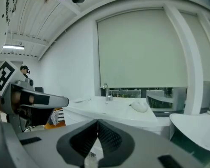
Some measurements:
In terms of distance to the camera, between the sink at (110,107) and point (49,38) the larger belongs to point (49,38).
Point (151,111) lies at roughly 0.47 m from the camera.
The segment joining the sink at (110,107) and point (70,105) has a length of 0.49 m.
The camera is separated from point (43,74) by 2.26 m.
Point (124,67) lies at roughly 1.05 m from the camera.
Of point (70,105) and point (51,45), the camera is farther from point (51,45).
